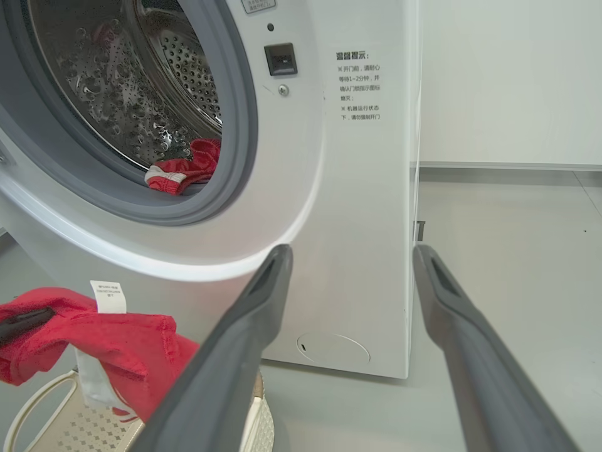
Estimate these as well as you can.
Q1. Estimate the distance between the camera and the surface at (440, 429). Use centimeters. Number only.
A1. 39.3

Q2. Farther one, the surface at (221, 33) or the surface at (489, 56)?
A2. surface at (489, 56)

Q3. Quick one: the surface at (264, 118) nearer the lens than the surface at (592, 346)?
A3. yes

